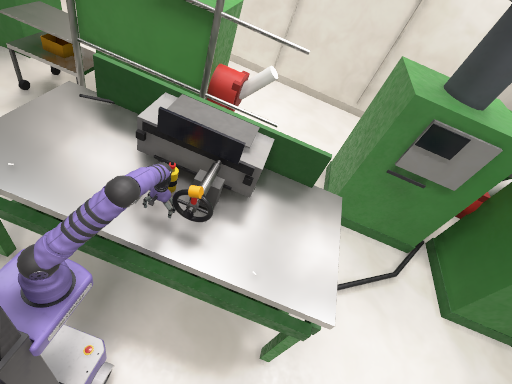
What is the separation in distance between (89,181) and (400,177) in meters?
2.284

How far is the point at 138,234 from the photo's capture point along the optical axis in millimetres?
1334

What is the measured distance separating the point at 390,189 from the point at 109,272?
2.381m

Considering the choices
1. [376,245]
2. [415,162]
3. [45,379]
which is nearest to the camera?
[45,379]

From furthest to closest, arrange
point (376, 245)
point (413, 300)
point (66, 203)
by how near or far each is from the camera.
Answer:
1. point (376, 245)
2. point (413, 300)
3. point (66, 203)

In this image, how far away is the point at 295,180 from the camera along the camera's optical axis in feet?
6.321

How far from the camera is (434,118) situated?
2.076 m

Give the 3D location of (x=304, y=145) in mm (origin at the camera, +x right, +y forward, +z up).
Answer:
(294, 1737, 282)

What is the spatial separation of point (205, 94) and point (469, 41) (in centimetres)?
389.7

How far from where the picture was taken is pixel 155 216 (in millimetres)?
1425

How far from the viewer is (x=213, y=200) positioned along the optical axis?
1496 mm

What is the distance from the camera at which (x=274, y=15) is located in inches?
166.20

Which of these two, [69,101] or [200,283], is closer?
[200,283]

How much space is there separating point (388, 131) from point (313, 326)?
1.573 meters

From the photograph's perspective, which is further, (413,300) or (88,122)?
(413,300)

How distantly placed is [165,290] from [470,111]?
2.587m

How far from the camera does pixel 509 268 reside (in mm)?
2208

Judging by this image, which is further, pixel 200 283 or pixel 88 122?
pixel 88 122

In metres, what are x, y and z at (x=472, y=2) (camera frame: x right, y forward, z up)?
(2.704, 3.576, 2.367)

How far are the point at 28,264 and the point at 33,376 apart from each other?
47.7 cm

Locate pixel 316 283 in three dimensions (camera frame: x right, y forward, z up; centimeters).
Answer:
(30.7, 145.2, -46.4)

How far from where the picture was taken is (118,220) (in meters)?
1.350

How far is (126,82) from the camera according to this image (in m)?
1.757
